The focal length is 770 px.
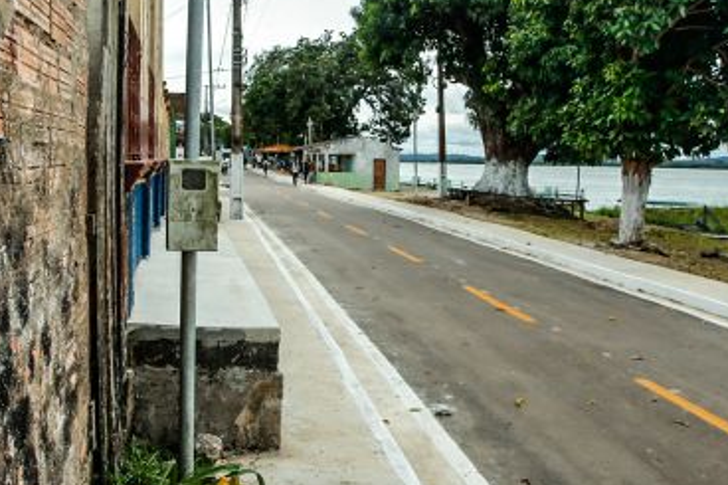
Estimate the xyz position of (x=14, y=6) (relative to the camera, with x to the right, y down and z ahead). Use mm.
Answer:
(-1176, -793, 2520)

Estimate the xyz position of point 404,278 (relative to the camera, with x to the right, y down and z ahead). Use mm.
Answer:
(662, 583, 12873)

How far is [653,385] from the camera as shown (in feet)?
24.6

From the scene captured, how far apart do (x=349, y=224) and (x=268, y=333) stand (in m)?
16.2

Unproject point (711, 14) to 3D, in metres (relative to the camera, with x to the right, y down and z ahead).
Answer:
(7.14, -4.70, 15.91)

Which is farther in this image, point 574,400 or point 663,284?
point 663,284

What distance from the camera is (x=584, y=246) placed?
1808 cm

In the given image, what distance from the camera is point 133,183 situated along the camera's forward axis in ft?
21.3

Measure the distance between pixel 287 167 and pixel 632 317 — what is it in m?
69.5

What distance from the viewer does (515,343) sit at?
880 cm

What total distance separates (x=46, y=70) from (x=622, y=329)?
828cm

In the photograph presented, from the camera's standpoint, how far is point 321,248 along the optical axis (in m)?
16.2

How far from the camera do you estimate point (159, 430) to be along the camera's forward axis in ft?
17.1

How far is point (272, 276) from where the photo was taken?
41.0 ft

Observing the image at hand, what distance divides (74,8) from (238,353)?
8.43 feet

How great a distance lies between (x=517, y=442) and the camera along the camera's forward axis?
5952 mm

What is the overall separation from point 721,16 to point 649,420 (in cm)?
1218

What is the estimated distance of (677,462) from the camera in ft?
18.6

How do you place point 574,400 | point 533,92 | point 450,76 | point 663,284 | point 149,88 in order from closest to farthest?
point 574,400, point 149,88, point 663,284, point 533,92, point 450,76

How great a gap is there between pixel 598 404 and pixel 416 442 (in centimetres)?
192

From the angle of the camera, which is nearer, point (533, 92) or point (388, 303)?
point (388, 303)

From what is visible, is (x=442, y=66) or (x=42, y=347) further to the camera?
(x=442, y=66)

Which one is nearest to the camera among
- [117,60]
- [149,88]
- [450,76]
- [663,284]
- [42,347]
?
[42,347]
